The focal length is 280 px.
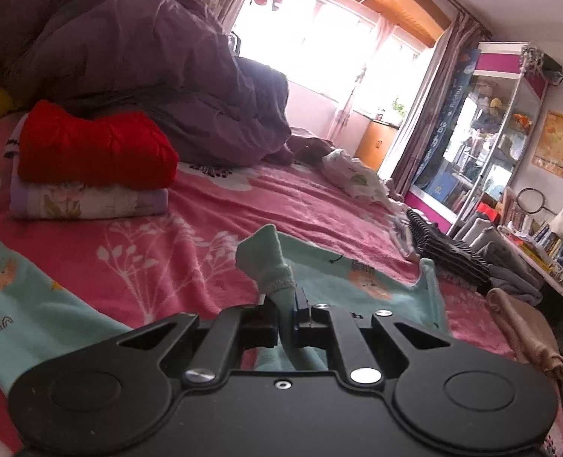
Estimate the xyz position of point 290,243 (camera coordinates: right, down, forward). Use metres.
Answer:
(0.012, 0.019, 0.361)

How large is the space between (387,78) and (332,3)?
1.217m

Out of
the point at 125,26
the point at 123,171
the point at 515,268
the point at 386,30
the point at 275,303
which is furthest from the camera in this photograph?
the point at 386,30

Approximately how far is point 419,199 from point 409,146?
1.520 ft

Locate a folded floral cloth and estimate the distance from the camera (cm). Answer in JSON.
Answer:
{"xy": [86, 202], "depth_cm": 24.9}

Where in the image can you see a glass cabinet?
[489, 136]

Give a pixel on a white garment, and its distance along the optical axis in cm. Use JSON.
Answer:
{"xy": [353, 178], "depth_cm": 82.3}

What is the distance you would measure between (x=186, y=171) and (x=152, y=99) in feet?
0.600

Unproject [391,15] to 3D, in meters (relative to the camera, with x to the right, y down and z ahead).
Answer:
(1.379, -2.676, 2.555)

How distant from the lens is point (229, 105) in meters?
0.588

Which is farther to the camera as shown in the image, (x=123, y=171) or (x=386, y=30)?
(x=386, y=30)

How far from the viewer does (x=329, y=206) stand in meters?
0.630

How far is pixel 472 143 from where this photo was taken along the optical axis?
5.693ft

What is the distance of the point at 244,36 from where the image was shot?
8.750 ft

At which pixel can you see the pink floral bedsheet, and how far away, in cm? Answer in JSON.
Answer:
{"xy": [207, 219], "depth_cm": 36.9}

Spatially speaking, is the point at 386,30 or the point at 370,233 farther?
the point at 386,30

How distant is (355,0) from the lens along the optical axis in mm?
2536

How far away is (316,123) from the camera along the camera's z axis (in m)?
3.375

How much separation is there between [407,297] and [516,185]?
192.6 cm

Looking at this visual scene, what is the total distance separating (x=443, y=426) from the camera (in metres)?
0.039

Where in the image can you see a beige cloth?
(527, 332)

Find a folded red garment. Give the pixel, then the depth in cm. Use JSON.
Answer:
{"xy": [94, 152], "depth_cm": 23.2}

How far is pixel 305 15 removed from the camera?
2.667 metres
